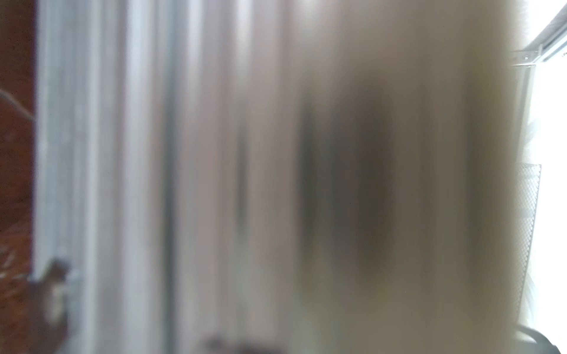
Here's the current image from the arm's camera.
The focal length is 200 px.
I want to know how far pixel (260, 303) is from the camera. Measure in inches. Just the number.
3.2
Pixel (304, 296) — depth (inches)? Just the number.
3.1
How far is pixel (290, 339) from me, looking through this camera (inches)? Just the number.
3.1
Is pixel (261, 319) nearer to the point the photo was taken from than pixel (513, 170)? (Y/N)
N
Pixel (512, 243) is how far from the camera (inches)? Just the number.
2.5
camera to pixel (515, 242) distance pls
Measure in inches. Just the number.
2.5
